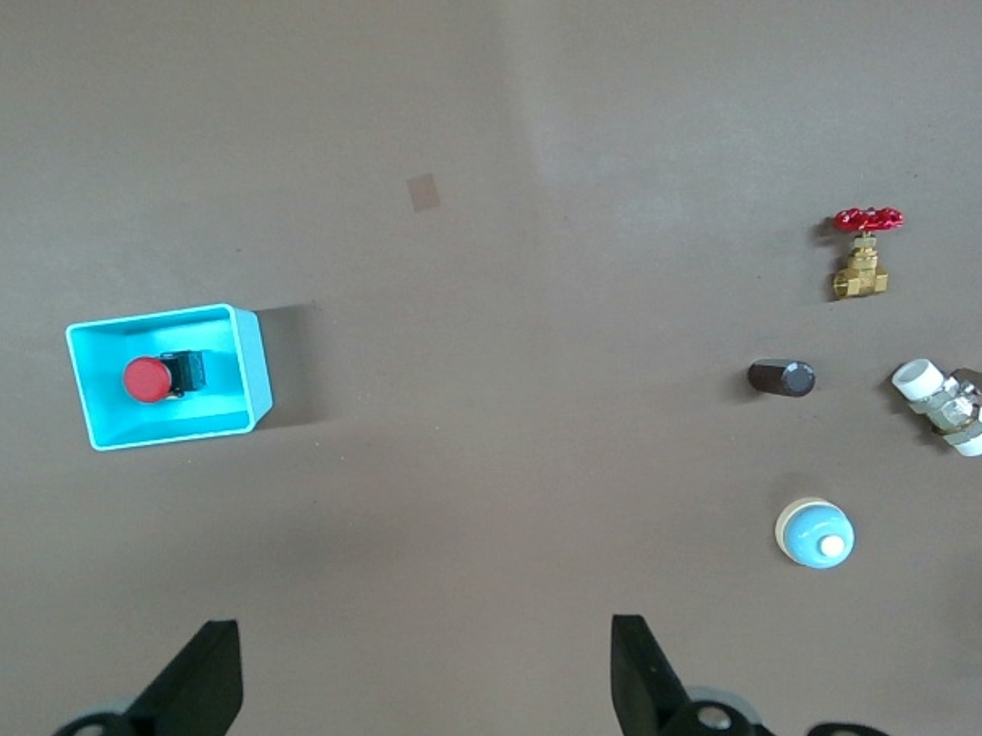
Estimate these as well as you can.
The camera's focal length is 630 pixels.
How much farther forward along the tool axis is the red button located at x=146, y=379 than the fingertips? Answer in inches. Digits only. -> 13.9
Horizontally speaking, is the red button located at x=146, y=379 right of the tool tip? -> no
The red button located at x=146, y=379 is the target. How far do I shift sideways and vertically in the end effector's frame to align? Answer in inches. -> left: 10.1 / up: 1.8
